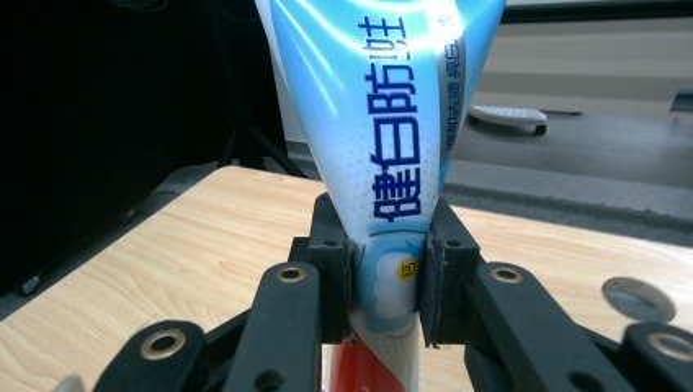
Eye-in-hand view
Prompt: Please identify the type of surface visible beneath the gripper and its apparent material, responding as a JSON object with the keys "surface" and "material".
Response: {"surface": "tabletop", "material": "light wood or wood-effect finish"}

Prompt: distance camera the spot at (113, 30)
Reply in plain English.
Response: 1.06 m or so.

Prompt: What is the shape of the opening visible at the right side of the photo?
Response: The opening is round.

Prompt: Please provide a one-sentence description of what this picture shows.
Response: A black gripper holds a blue-and-white tube printed with dark blue Chinese characters above a light wood-coloured tabletop.

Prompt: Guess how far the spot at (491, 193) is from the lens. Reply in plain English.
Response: Somewhere near 1.45 m.

